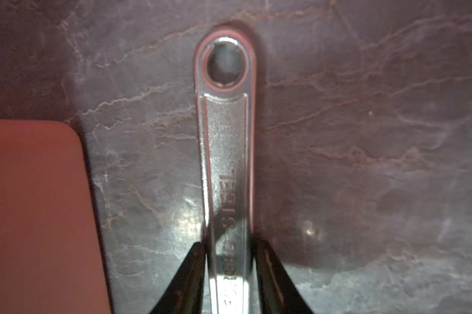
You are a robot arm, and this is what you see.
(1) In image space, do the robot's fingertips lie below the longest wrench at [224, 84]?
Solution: yes
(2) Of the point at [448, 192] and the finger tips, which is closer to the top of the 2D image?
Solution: the point at [448, 192]
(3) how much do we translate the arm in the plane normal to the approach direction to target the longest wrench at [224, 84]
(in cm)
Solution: 0 to the left, 8 up
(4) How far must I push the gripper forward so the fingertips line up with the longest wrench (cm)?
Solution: 2
